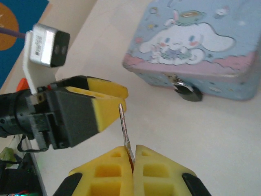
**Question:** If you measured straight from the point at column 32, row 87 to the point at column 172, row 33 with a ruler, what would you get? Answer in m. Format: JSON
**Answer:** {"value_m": 0.187}

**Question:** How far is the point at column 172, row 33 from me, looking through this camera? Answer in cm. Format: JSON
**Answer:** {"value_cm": 21.3}

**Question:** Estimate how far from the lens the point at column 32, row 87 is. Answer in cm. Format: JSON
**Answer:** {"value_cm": 18.0}

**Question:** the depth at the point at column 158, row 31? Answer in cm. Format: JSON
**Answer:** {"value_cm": 23.2}

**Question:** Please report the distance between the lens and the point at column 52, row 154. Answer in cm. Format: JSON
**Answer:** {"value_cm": 44.0}

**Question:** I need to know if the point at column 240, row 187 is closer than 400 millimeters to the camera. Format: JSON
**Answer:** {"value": true}

